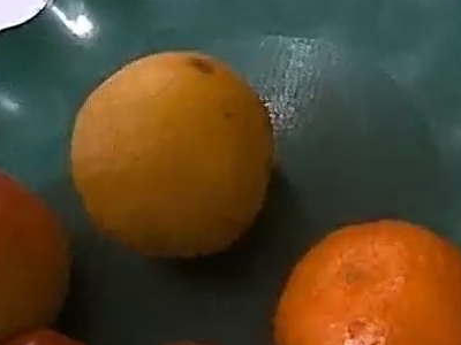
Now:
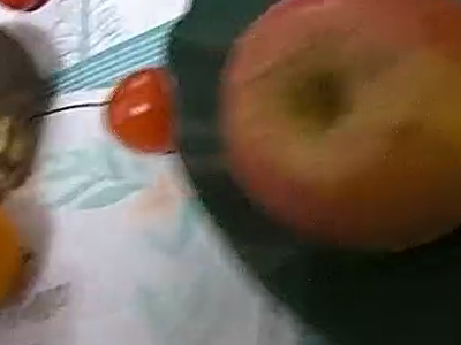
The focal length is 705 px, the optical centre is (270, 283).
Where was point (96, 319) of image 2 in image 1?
out of view
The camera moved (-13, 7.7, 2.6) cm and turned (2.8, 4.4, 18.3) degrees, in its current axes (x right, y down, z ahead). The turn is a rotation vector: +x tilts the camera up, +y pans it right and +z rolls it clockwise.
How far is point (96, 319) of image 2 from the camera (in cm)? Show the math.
In image 1: out of view, so can't triangulate
Estimated depth ~ 21.1 cm
